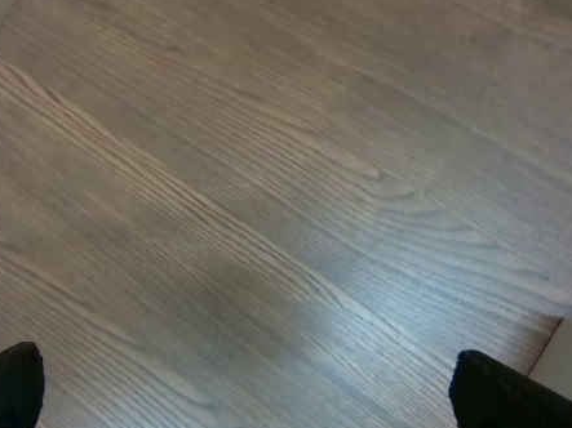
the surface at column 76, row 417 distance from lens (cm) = 39.9
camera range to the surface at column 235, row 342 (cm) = 41.2
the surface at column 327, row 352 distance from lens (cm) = 41.0
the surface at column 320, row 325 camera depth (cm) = 41.5
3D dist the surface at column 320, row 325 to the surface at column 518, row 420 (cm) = 34.6
